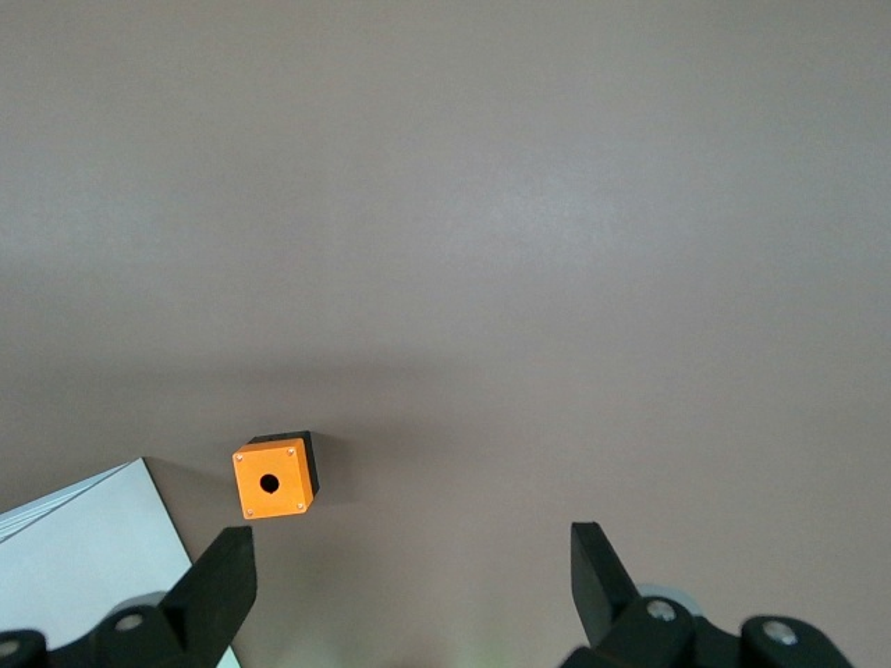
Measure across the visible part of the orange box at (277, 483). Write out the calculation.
Actual size ≈ 8.8 cm
Edges: (269, 436), (283, 514)
Size in the image = √((283 - 269)² + (514 - 436)²) = 79 px
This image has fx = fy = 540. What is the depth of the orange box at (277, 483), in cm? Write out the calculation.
Distance = focal length × actual size / size in the image = 540 × 8.8 / 79 = 60.2 cm
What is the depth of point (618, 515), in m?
0.650
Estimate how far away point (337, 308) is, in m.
0.626
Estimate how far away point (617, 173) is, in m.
0.599
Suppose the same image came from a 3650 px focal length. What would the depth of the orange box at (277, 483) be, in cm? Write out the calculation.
Distance = focal length × actual size / size in the image = 3650 × 8.8 / 79 = 406.6 cm
